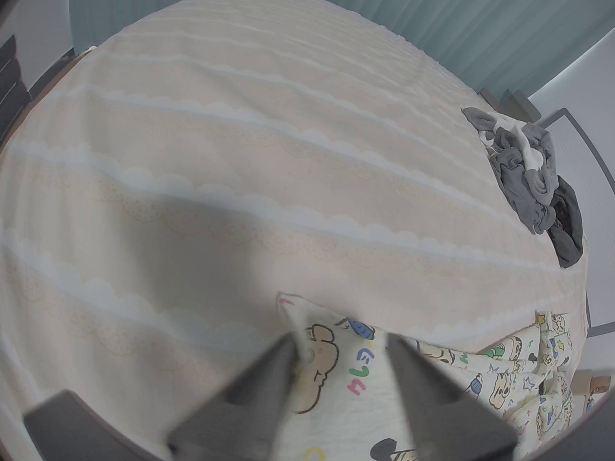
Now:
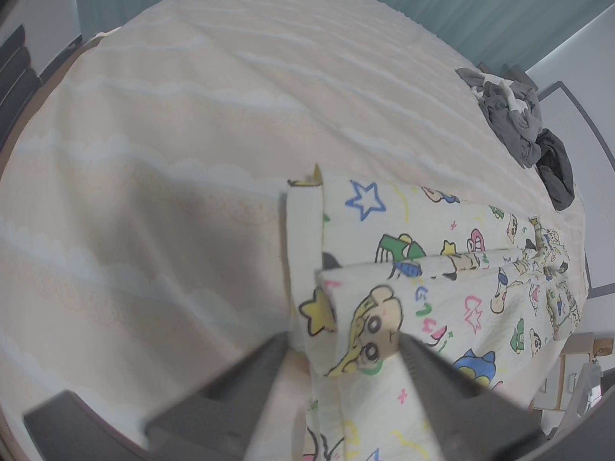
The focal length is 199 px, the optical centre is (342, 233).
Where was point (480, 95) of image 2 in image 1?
[490, 143]
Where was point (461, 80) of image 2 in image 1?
[468, 126]
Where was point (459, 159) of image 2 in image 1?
[463, 296]
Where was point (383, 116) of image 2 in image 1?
[353, 277]
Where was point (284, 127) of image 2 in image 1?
[181, 367]
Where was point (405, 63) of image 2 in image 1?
[403, 121]
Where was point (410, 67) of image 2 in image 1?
[409, 126]
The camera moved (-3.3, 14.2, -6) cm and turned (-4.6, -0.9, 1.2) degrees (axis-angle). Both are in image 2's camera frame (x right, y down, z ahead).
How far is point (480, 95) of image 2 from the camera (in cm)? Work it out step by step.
Same point in image 1: (490, 143)
Lens distortion: too large to triangulate
Estimated depth ≈ 44.0 cm
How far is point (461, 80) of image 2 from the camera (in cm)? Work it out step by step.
Same point in image 1: (468, 126)
Lens distortion: too large to triangulate
Estimated depth ≈ 44.3 cm
